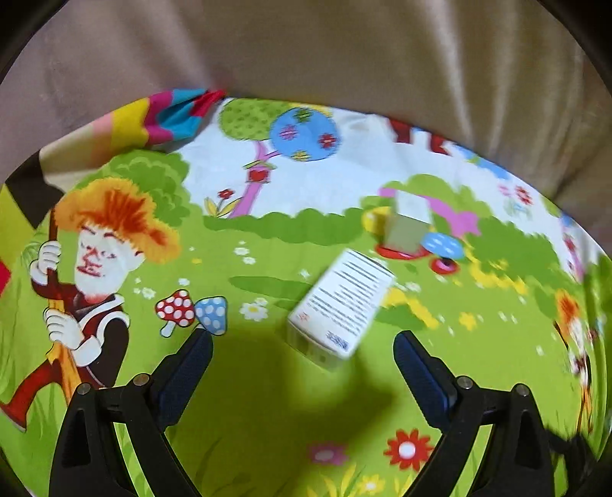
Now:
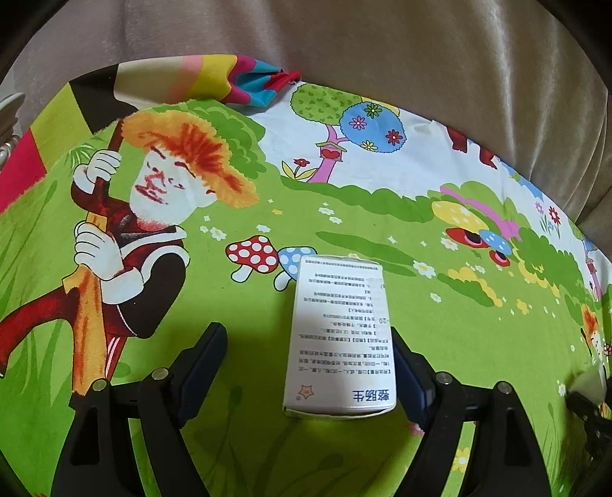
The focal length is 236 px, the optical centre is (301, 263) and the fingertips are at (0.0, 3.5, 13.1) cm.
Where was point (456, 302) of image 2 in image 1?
[372, 334]
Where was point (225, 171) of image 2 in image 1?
[150, 226]
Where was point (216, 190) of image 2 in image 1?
[144, 249]
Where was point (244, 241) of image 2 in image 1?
[169, 297]
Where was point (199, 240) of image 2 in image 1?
[134, 302]
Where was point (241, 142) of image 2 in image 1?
[164, 189]
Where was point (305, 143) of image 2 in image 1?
[231, 169]
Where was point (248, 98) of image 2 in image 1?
[170, 136]
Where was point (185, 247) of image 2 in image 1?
[125, 311]
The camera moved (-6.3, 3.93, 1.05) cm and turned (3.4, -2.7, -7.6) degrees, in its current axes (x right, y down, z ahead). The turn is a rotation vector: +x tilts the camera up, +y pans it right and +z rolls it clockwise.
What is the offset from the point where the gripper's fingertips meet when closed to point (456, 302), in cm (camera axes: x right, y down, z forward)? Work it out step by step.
Match in image 1: (372, 334)
Lens distortion: too large to triangulate
Depth by eye ≈ 14.6 cm
Right of the camera ≈ 11.5 cm
Down from the camera ≈ 2.9 cm
From the fingertips = (right, down, depth) − fingertips = (11.5, 2.9, 14.6) − (0.0, 3.5, 13.1) = (11.5, -0.6, 1.5) cm
Would closing now pinch that exact spot? no
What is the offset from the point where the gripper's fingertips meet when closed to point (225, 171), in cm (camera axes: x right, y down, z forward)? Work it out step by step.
Match in image 1: (150, 226)
Lens distortion: too large to triangulate
Depth by eye ≈ 18.8 cm
Right of the camera ≈ -6.6 cm
Down from the camera ≈ -8.1 cm
From the fingertips = (right, down, depth) − fingertips = (-6.6, -8.1, 18.8) − (0.0, 3.5, 13.1) = (-6.6, -11.6, 5.7) cm
Would closing now pinch that exact spot? no
